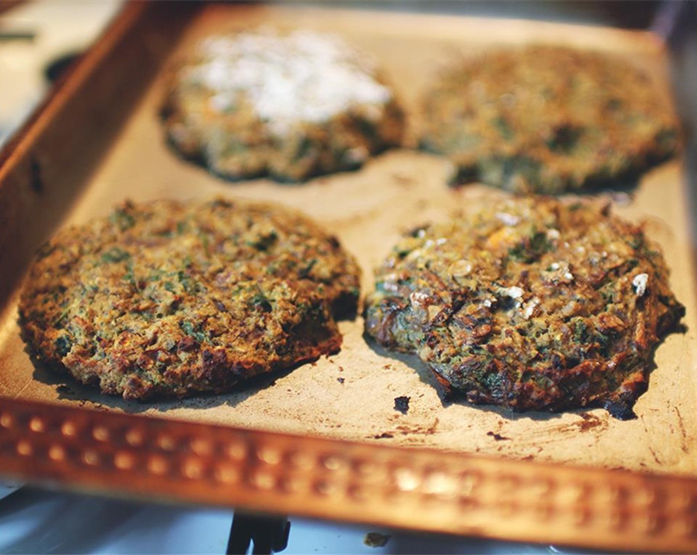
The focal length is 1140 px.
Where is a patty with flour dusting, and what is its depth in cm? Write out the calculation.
Position in the image: (529, 305)
Endpoints: (371, 295), (683, 314)
Apparent size = sqrt((683 - 371)^2 + (314 - 295)^2) = 313 px
Physical size ≈ 9.0 cm
Distance from the camera = focal length * physical size / apparent size = 1140 * 9.0 / 313 = 32.8 cm
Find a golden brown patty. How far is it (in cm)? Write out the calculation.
Position in the image: (187, 297)
Endpoints: (20, 310), (357, 280)
Apparent size = sqrt((357 - 20)^2 + (310 - 280)^2) = 338 px
Physical size ≈ 9.8 cm
Distance from the camera = focal length * physical size / apparent size = 1140 * 9.8 / 338 = 33.1 cm
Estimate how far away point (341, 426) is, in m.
0.313
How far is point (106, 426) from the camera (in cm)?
27.5
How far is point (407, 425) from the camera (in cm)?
31.4
